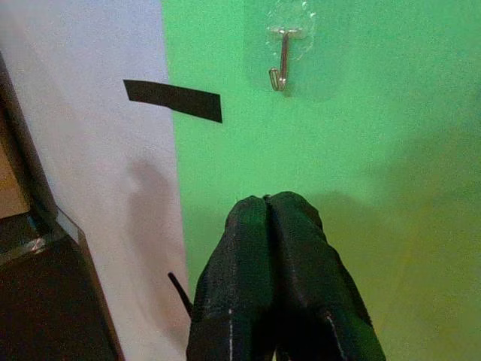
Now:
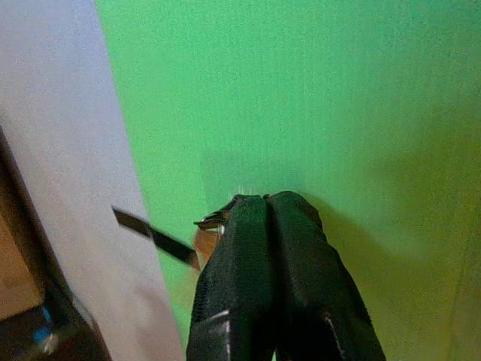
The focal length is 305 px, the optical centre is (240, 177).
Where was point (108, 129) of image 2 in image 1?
out of view
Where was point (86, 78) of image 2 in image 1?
out of view
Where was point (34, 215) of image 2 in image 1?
[20, 122]
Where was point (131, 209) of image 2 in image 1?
[146, 71]
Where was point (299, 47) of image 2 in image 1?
out of view
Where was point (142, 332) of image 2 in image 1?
[137, 221]
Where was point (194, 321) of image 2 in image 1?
on the gripper
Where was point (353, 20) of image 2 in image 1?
out of view
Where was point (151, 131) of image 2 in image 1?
out of view
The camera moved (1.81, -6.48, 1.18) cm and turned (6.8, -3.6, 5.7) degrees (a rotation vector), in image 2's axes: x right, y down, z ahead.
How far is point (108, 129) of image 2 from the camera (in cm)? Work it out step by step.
Same point in image 1: out of view, so can't triangulate
Depth by eye ≈ 19.4 cm
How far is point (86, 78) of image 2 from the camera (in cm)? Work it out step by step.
Same point in image 1: out of view, so can't triangulate
Depth by eye ≈ 19.0 cm
